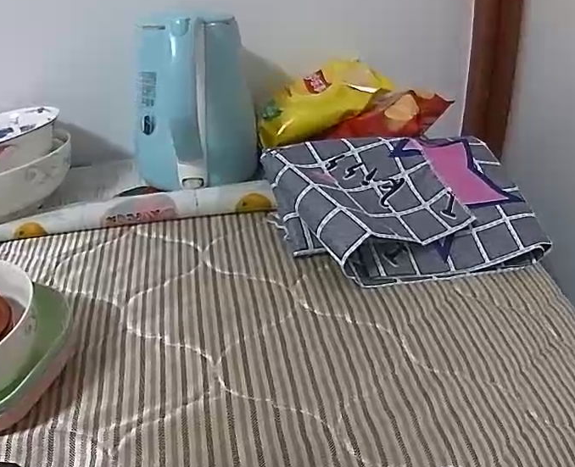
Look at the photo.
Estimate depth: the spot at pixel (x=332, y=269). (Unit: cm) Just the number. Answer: 49.1
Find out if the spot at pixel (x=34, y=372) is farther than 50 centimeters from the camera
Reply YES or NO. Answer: NO.
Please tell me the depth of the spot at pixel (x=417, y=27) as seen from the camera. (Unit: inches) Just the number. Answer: 27.9
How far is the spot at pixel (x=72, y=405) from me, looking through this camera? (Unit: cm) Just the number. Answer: 34.1
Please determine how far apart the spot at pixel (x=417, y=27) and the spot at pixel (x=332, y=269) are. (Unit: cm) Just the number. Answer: 43.1
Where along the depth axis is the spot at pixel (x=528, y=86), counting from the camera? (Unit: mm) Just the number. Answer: 674
